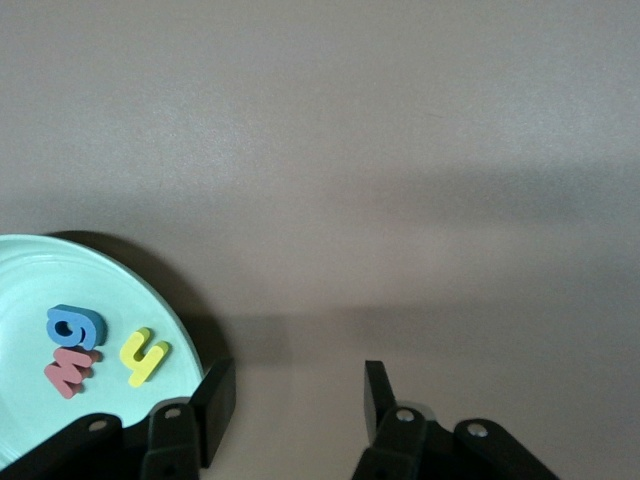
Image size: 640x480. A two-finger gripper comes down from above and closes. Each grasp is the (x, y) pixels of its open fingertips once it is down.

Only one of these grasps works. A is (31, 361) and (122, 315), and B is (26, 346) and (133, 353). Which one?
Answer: A

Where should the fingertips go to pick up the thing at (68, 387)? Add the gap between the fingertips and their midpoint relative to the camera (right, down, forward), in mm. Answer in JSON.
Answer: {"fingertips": [[75, 403], [79, 293]], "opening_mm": 78, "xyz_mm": [-159, 69, 249]}

